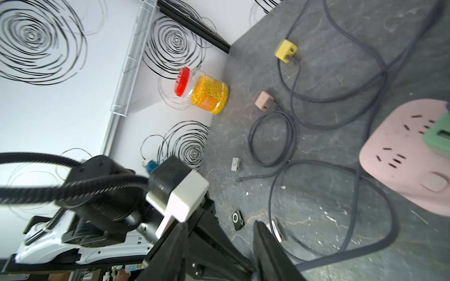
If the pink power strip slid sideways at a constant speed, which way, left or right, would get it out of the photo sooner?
Right
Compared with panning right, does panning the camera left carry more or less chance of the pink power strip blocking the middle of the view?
Less
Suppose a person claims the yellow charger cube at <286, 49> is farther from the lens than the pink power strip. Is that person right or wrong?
Right
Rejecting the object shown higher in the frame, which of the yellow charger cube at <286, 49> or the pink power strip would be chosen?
The pink power strip
